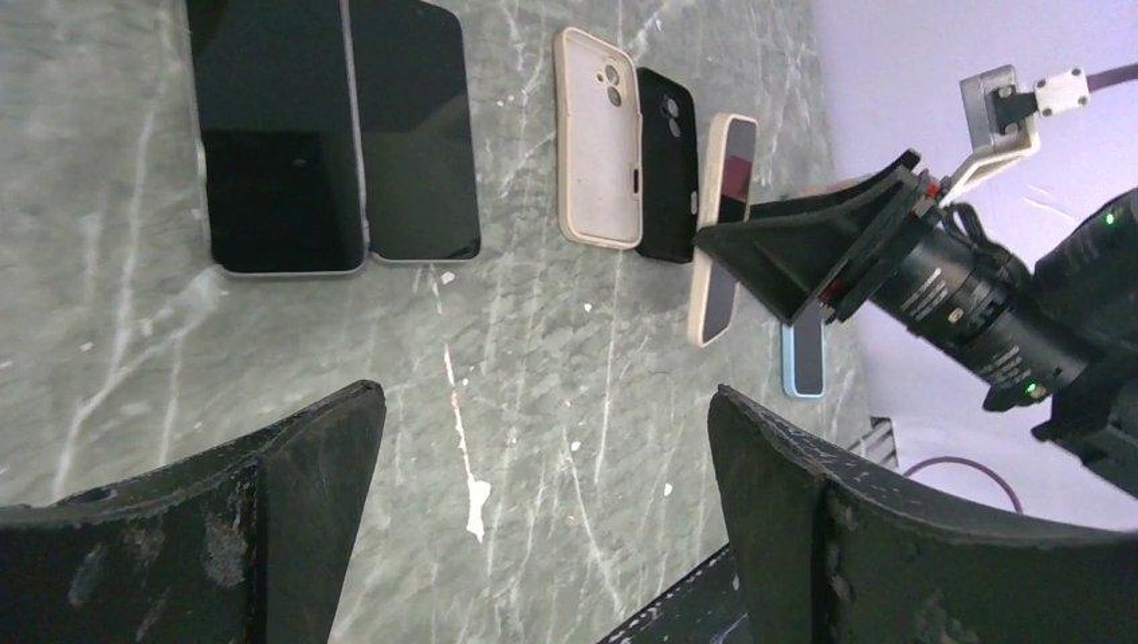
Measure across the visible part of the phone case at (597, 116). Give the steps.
Physical size ≈ 15.7 cm
Endpoints: (596, 38), (601, 246)
Size in pixels = √((601 - 596)² + (246 - 38)²) = 208 px
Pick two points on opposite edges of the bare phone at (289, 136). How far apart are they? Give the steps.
Physical size ≈ 7.0 cm
Endpoints: (198, 142), (357, 132)
Size in pixels = √((357 - 198)² + (142 - 132)²) = 159 px
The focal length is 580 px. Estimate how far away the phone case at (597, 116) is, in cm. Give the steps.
Depth = focal length × physical size / size in pixels = 580 × 15.7 / 208 = 43.8 cm
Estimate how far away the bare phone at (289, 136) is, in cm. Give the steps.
Depth = focal length × physical size / size in pixels = 580 × 7.0 / 159 = 25.5 cm
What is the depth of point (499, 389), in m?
0.349
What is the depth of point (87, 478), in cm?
21.6
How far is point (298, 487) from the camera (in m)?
0.102
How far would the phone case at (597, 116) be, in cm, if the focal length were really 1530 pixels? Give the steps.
Depth = focal length × physical size / size in pixels = 1530 × 15.7 / 208 = 115.5 cm
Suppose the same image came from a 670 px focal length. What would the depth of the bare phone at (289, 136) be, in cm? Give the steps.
Depth = focal length × physical size / size in pixels = 670 × 7.0 / 159 = 29.5 cm
